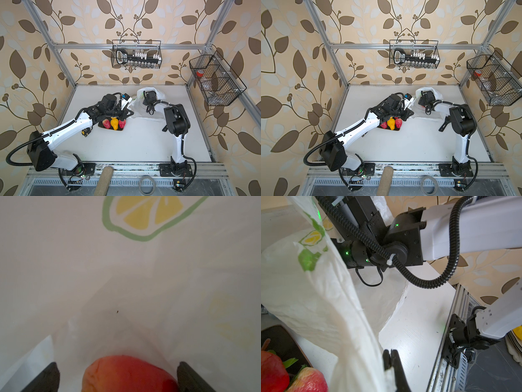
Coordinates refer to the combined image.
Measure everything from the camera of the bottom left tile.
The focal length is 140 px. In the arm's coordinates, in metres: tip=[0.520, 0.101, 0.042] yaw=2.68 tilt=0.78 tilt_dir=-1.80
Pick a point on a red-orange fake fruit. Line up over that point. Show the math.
Red-orange fake fruit: pixel (129, 385)
Where the gripper would land: (116, 369)
Offset right in the picture ≈ 0.009 m
Offset up in the picture ≈ -0.005 m
Picture right, in the arm's axes = (cos(yaw), sin(yaw)) = (cos(2.68), sin(2.68)) = (-0.895, 0.445)
Picture up, in the arm's axes = (-sin(yaw), cos(yaw)) = (-0.445, -0.895)
Move = offset right × picture right + offset up × picture up = 0.009 × (-0.895, 0.445) + (-0.005) × (-0.445, -0.895) = (-0.006, 0.008) m
New position = tip + move = (0.520, 0.101) + (-0.006, 0.008) = (0.514, 0.109) m
Length of the move = √((-0.006)² + 0.008²) = 0.010 m
Lined up before the move (within 0.02 m)? 0.010 < 0.02, so yes
